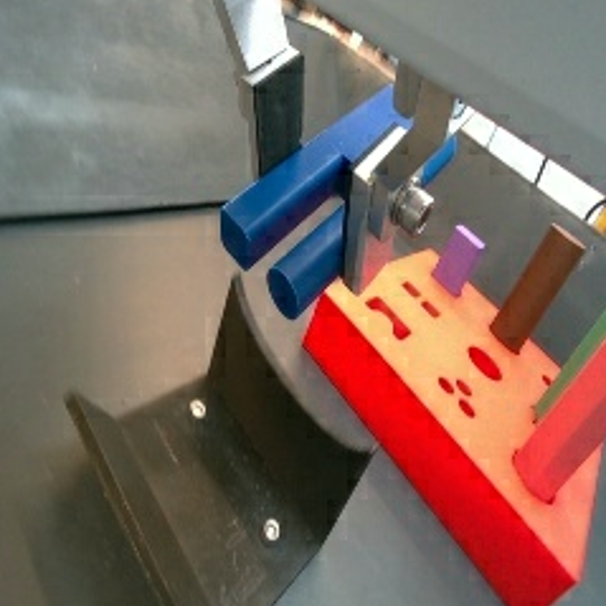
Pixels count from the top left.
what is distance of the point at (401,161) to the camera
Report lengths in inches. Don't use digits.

four inches

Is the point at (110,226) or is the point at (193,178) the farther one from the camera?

the point at (193,178)

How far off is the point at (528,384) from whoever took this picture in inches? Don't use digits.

fifteen inches

